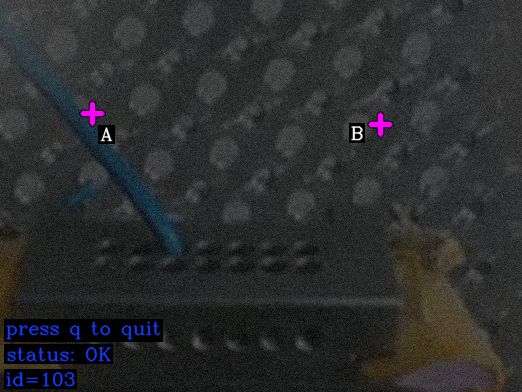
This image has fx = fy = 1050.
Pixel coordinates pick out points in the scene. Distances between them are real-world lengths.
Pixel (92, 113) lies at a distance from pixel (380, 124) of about 91 mm.
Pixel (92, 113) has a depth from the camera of 333 mm.
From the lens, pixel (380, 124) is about 338 mm away.
